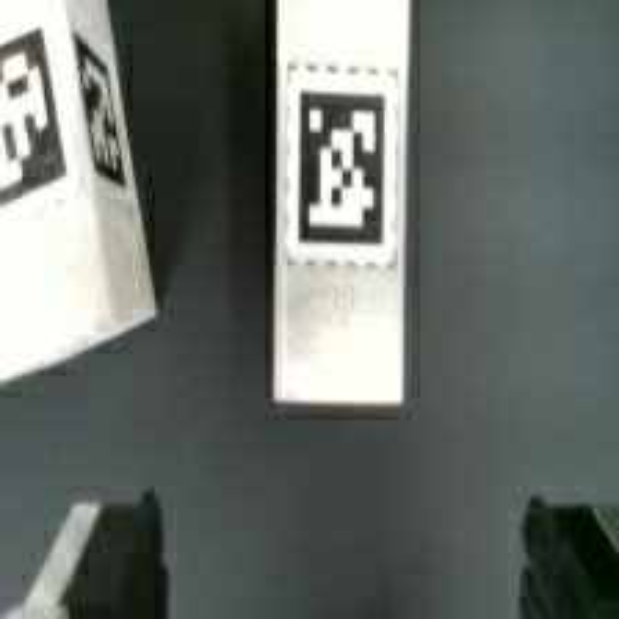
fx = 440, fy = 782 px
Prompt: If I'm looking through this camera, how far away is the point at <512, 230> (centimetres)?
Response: 13.4 cm

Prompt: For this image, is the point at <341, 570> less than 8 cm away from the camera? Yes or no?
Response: No

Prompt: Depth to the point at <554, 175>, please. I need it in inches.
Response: 5.3 in

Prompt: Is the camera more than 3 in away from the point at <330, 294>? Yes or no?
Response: Yes

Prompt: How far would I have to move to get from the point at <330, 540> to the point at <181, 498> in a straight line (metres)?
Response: 0.045 m

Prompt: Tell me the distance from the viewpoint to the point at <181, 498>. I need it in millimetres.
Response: 129 mm

